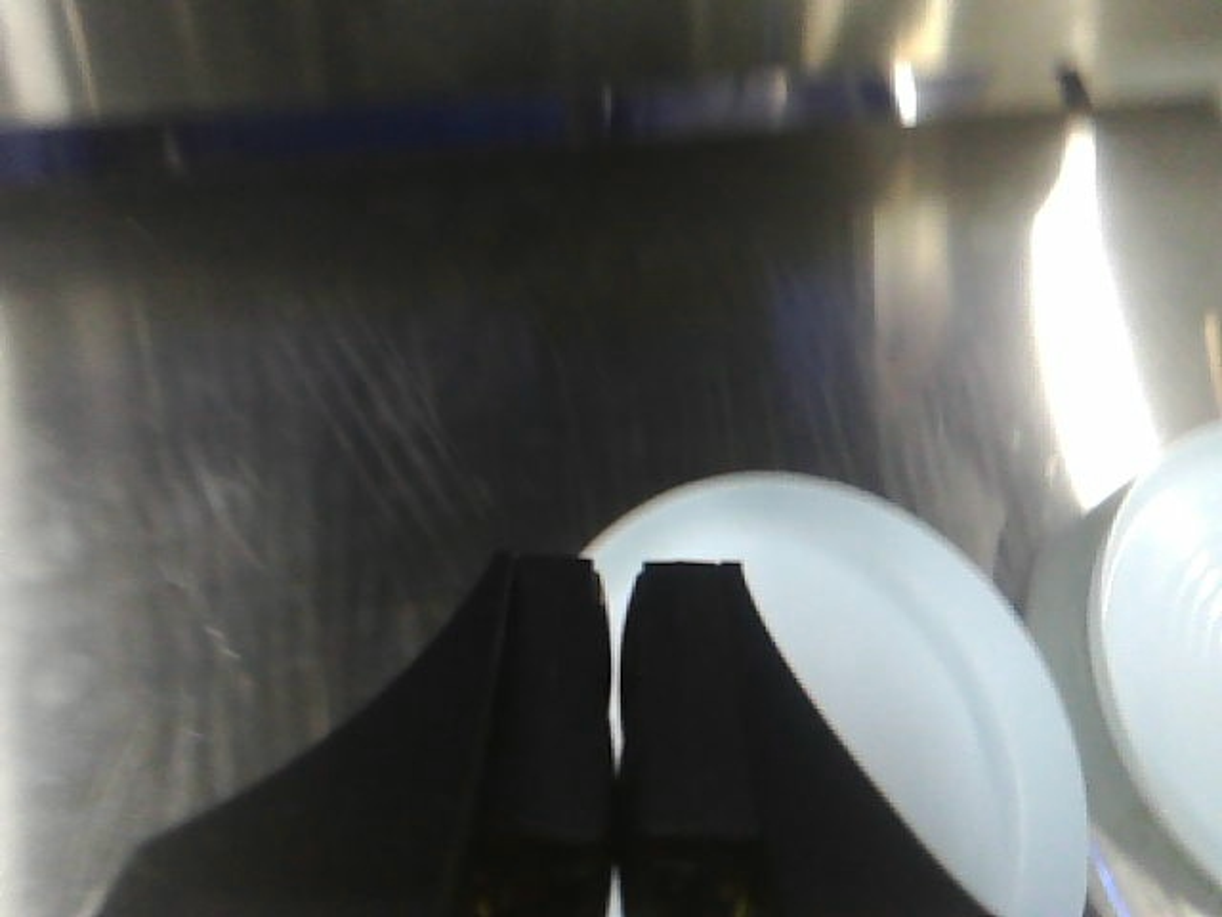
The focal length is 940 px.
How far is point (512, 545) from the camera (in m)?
0.305
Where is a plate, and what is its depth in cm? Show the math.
Location: (905, 648)
Endpoints: (649, 500), (1083, 806)
Size in the image = √((1083 - 649)² + (806 - 500)²) = 531 px
Physical size ≈ 16.6 cm
Distance = focal length × physical size / size in the image = 940 × 16.6 / 531 = 29.4 cm
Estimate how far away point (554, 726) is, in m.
0.086
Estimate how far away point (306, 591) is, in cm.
28.7
